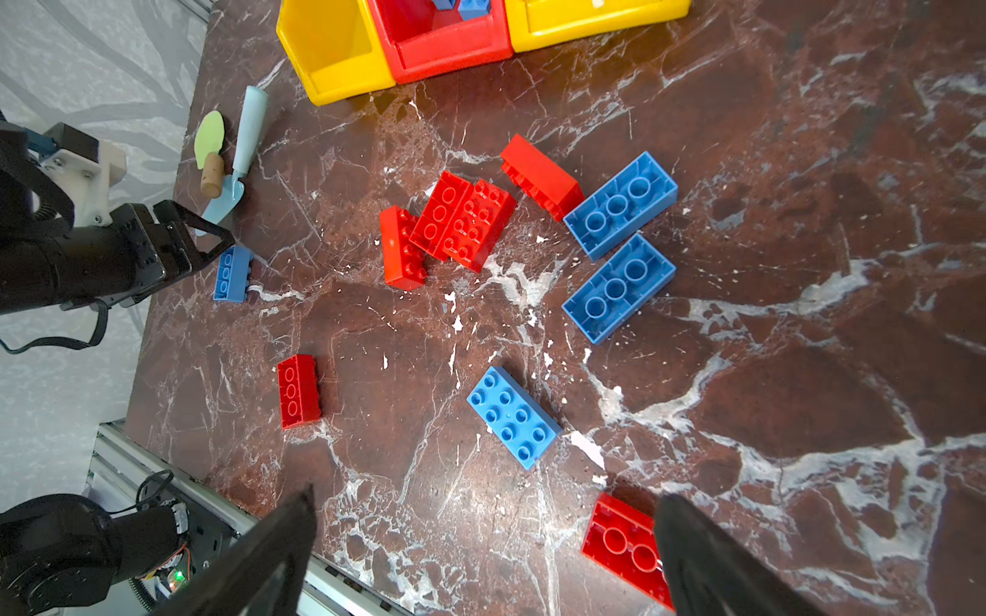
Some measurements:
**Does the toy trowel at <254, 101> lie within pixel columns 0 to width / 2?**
Yes

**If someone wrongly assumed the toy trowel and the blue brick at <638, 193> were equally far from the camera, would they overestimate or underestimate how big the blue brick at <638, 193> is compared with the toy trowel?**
Overestimate

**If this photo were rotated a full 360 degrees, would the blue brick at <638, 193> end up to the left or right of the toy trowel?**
Right

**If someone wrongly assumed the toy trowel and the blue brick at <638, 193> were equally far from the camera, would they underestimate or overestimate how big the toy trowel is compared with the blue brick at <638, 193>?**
Underestimate

